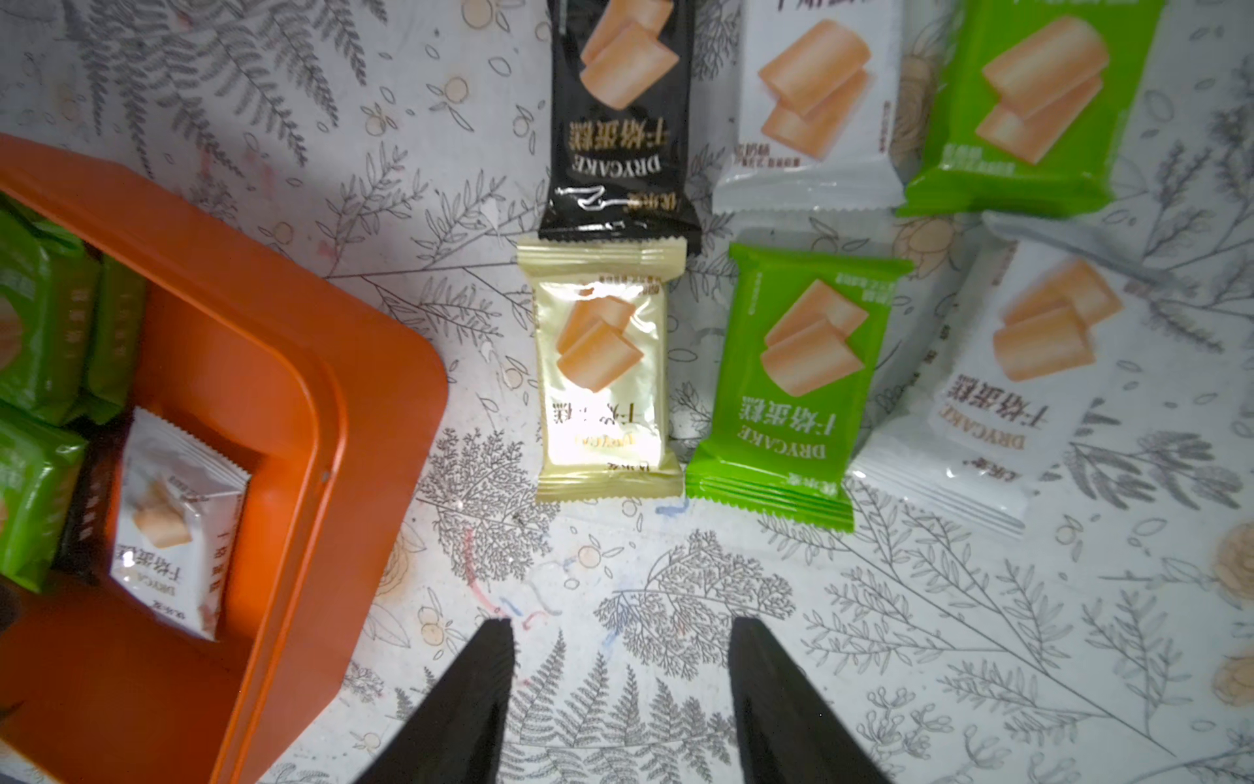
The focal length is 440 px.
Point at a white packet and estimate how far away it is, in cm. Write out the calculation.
Location: (185, 488)
Endpoints: (155, 611), (192, 436)
Size in the image = √((192 - 155)² + (611 - 436)²) = 179 px
Actual size ≈ 7.7 cm
Distance = focal length · actual size / size in the image = 440 · 7.7 / 179 = 18.9 cm
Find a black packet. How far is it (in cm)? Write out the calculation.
Location: (620, 151)
Endpoints: (552, 127), (688, 127)
Size in the image = 688 - 552 = 136 px
Actual size ≈ 4.2 cm
Distance = focal length · actual size / size in the image = 440 · 4.2 / 136 = 13.6 cm
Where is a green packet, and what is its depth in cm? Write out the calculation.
Location: (812, 306)
Endpoints: (722, 362), (867, 394)
Size in the image = √((867 - 722)² + (394 - 362)²) = 148 px
Actual size ≈ 4.4 cm
Distance = focal length · actual size / size in the image = 440 · 4.4 / 148 = 13.1 cm
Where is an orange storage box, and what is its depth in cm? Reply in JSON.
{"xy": [241, 363], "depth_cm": 18.4}
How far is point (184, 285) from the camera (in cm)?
11.8
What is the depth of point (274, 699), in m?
0.147
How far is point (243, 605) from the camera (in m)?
0.206
